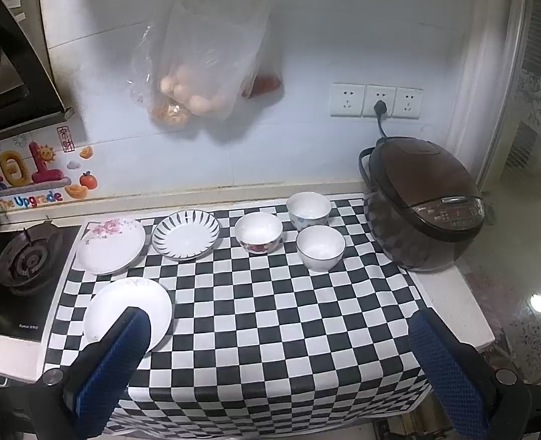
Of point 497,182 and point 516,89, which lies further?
point 497,182

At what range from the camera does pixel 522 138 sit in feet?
1.847

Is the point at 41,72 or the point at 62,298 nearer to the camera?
the point at 41,72

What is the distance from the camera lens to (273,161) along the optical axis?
2.607 feet

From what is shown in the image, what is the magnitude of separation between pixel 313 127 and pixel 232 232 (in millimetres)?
323

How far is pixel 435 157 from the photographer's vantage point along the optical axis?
62.2 centimetres

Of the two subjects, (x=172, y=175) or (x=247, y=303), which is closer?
(x=247, y=303)

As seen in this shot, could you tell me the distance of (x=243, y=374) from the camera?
19.25 inches

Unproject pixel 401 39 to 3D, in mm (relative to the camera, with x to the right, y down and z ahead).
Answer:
(301, -422, 591)

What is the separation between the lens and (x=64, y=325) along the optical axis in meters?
0.538

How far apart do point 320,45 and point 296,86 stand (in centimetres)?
11.1

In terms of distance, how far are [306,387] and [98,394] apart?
470 millimetres

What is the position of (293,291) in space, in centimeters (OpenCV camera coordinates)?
(4.7, 14.5, 62.5)

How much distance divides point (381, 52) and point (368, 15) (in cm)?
9.6

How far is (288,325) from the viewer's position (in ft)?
1.850

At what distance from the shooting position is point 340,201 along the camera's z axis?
2.774 ft

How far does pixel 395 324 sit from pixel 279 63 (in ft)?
1.958

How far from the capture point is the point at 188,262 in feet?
2.251

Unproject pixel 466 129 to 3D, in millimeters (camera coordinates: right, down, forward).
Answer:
(465, -216, 615)

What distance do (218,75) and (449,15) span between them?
0.573m

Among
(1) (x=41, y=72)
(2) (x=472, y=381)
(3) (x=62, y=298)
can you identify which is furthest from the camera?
(3) (x=62, y=298)

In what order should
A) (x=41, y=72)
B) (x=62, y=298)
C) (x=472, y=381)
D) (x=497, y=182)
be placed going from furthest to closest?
(x=497, y=182)
(x=62, y=298)
(x=41, y=72)
(x=472, y=381)

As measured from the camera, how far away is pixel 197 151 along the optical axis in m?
0.756
